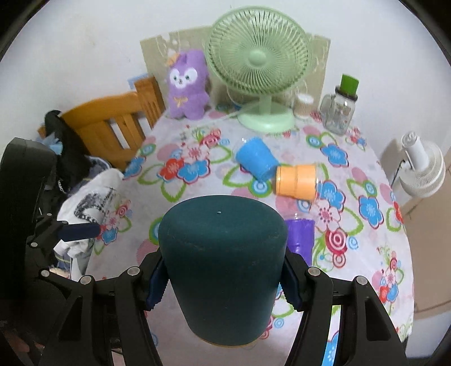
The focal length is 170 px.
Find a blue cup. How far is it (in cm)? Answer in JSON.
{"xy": [254, 155], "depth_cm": 31.6}
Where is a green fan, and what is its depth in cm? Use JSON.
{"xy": [259, 51], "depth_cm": 23.7}
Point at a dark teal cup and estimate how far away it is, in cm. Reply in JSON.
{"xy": [223, 245], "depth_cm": 6.6}
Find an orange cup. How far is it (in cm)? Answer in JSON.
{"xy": [296, 182], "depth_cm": 27.6}
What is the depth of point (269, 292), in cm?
8.0
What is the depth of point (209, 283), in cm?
7.0
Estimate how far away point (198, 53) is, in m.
0.391
